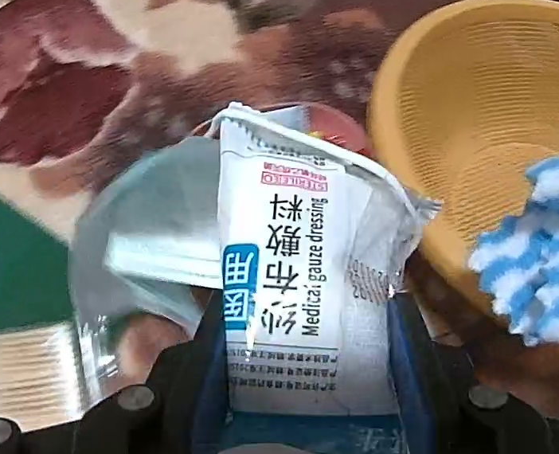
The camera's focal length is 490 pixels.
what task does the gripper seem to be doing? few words picking up or moving a packet
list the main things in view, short gauze packet, yellow basket, striped fuzzy cloth, clear plastic item, patterned fabric, gripper
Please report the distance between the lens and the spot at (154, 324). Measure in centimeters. 28.8 centimeters
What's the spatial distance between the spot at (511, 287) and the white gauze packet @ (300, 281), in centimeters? 8.8 centimeters
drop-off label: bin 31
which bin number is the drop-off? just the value 31
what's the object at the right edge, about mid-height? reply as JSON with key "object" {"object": "blue and white striped fuzzy cloth"}
